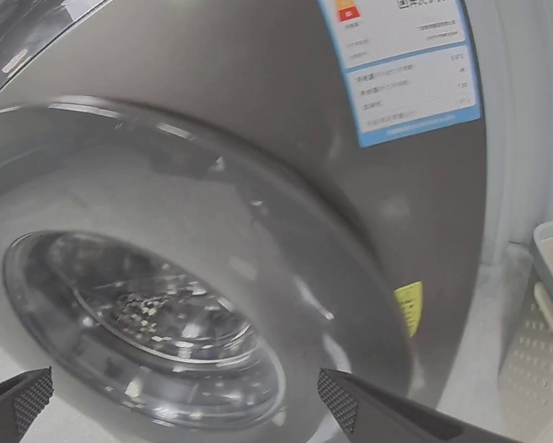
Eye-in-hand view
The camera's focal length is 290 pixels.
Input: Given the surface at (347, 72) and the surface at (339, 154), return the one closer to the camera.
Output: surface at (347, 72)
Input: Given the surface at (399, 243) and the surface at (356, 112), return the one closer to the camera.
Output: surface at (356, 112)
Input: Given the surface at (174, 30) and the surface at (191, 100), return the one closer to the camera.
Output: surface at (174, 30)
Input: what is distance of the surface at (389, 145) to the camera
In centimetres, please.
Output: 15.1
